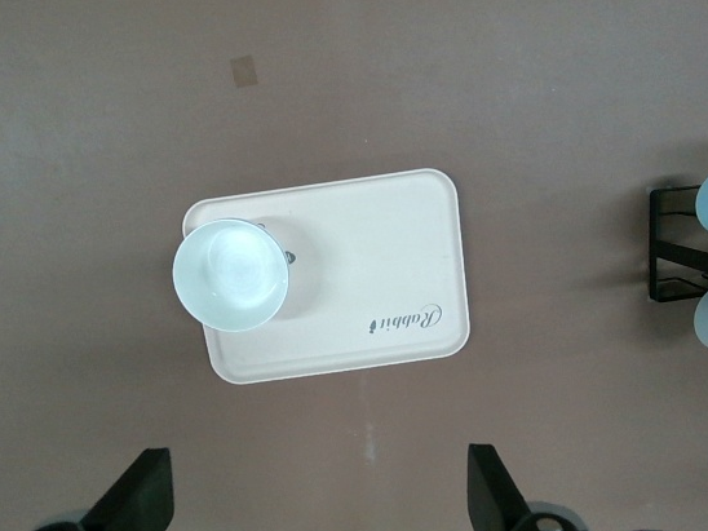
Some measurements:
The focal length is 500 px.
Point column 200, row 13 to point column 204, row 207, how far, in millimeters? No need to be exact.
202 mm
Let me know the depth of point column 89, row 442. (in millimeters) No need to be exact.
619 mm
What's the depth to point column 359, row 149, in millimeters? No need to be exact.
551 mm
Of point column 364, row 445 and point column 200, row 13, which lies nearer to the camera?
point column 200, row 13
